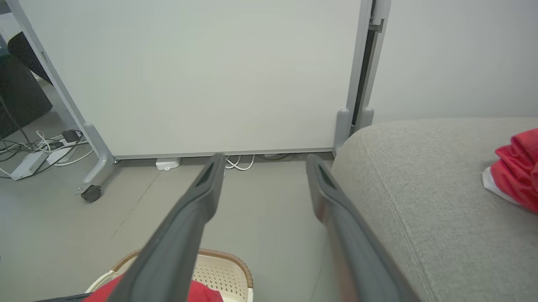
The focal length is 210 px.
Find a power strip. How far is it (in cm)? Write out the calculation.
Location: (167, 163)
Opposite edges: (155, 165), (179, 164)
Apparent size = √((179 − 155)² + (165 − 164)²) = 24 px
True size ≈ 9.7 cm
Depth = focal length × true size ÷ apparent size = 210 × 9.7 ÷ 24 = 84.9 cm
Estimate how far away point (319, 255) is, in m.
0.55
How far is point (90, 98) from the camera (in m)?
0.71
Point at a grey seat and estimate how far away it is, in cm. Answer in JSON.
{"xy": [420, 176], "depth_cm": 27.1}
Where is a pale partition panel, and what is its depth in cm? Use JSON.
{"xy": [201, 75], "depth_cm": 64.6}
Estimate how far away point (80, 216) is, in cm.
70.8
